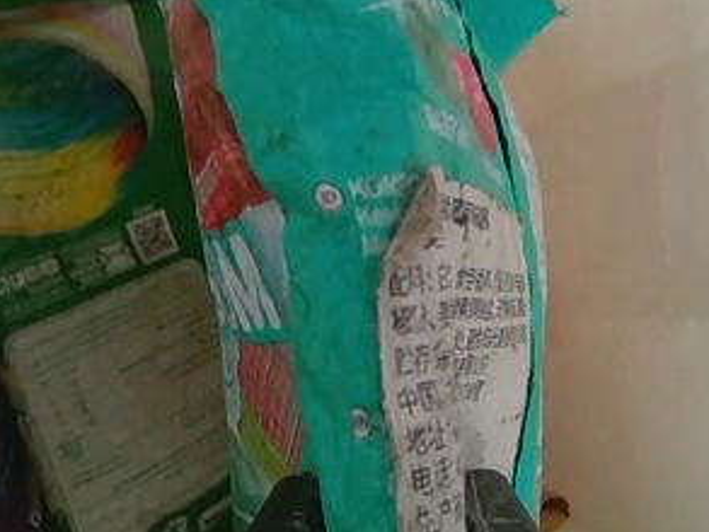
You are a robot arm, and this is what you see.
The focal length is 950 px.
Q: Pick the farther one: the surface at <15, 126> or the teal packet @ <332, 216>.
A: the surface at <15, 126>
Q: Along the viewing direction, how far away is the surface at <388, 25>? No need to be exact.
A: about 79 millimeters
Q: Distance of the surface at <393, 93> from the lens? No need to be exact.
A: about 77 millimeters
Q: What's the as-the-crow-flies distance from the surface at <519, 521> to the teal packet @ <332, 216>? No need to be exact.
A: about 31 millimeters
